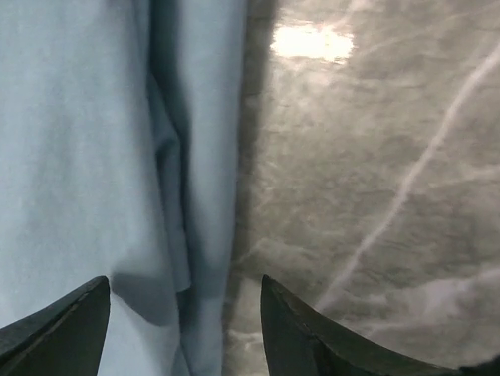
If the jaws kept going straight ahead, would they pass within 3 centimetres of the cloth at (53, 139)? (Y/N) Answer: N
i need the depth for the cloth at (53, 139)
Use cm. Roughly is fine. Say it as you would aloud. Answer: Fifteen centimetres
